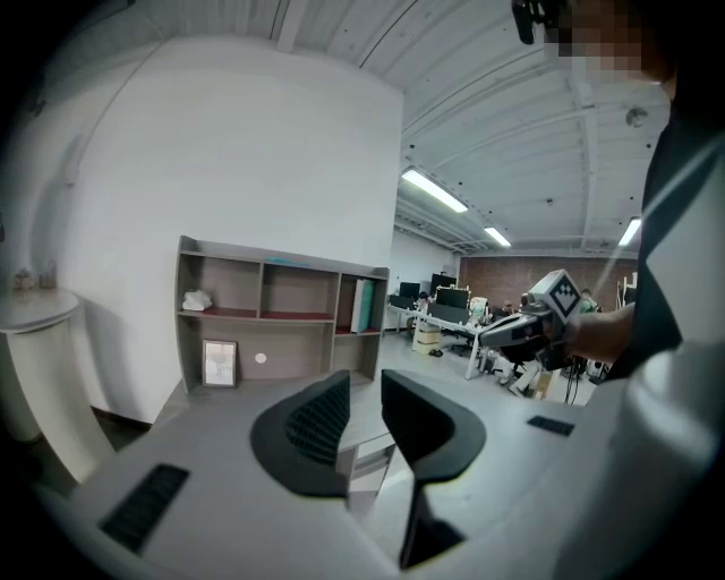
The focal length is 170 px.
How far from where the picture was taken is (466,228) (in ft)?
12.32

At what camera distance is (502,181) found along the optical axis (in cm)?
183.8

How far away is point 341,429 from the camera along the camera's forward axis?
0.09m

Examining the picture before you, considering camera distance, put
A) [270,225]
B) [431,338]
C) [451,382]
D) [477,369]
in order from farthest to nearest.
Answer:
[431,338] > [477,369] > [451,382] > [270,225]

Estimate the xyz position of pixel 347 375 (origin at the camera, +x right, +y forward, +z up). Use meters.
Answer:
(-0.010, 0.099, -0.054)

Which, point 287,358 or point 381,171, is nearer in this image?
point 287,358

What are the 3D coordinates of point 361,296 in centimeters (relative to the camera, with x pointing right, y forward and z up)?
(-0.8, 75.7, -3.1)

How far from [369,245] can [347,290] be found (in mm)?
276

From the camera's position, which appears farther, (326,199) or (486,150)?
(486,150)

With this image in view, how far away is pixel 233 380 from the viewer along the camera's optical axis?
1.906ft

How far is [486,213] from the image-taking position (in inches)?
116.04

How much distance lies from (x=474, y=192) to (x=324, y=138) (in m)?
2.73

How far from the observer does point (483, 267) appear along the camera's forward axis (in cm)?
502.2

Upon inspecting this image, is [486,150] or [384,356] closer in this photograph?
[486,150]

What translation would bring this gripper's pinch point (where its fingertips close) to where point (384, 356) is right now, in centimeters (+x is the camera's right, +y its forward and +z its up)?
(36.1, 277.3, -113.4)

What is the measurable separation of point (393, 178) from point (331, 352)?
1064mm

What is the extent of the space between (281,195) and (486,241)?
534.2 cm

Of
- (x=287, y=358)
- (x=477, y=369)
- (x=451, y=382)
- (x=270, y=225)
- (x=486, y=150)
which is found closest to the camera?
(x=270, y=225)

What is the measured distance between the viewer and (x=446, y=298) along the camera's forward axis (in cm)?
280.7

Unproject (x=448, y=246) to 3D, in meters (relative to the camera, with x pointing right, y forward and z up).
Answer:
(2.780, 5.204, 1.417)

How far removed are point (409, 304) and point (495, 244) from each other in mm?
3454

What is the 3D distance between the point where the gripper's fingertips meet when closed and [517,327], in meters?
0.27

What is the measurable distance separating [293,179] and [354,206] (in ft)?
1.07

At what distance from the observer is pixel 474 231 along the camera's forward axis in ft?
12.58

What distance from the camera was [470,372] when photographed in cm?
219.1

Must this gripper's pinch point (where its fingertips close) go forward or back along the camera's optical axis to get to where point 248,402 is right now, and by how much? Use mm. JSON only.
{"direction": "forward", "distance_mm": 413}

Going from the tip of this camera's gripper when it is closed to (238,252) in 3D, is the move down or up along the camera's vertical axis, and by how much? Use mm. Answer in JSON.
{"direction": "up", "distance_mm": 207}
